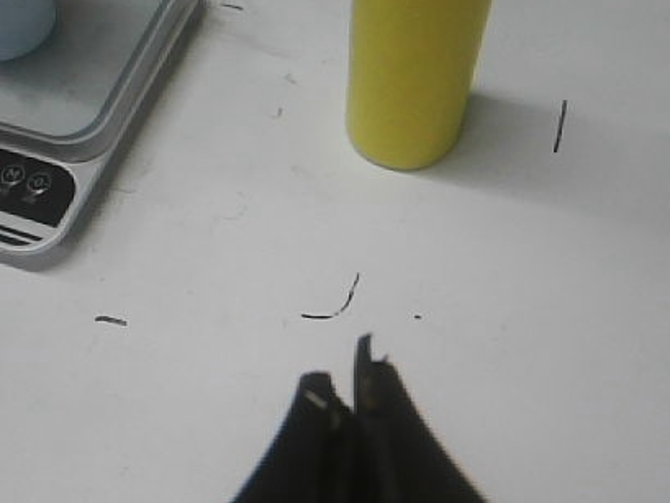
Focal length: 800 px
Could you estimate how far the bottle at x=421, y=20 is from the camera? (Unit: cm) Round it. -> 33
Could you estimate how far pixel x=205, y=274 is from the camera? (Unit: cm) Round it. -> 41
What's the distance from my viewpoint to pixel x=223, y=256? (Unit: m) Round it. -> 0.41
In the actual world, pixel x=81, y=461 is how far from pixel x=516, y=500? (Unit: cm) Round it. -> 19
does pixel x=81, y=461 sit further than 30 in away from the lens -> No
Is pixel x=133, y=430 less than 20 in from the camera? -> Yes
